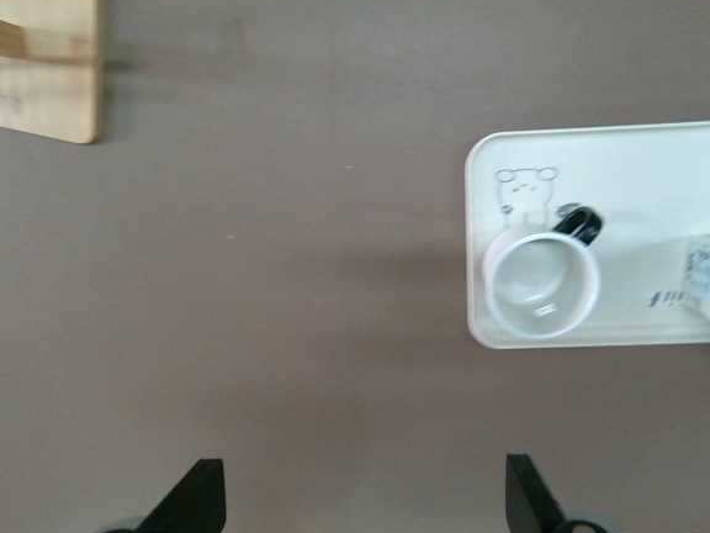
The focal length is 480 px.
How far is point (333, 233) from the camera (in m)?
0.494
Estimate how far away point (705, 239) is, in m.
0.451
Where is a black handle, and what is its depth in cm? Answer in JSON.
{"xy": [582, 222], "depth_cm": 44.4}
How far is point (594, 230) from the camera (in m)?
0.443
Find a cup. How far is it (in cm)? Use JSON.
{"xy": [540, 275], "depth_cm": 49.3}
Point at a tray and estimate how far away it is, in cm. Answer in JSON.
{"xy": [669, 183], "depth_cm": 46.1}
